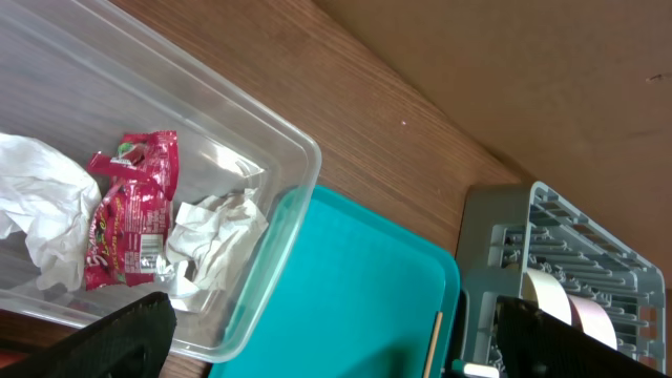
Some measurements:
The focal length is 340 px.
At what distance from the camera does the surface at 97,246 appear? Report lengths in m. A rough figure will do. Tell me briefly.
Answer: That's 0.25 metres.
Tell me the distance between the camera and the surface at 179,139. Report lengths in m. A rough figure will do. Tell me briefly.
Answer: It's about 0.33 metres away.
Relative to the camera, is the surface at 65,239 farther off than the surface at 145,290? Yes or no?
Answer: no
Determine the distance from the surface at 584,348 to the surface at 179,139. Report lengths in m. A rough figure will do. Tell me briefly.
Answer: approx 0.35 metres
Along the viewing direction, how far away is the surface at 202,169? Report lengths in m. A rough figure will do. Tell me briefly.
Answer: Close to 0.34 metres.
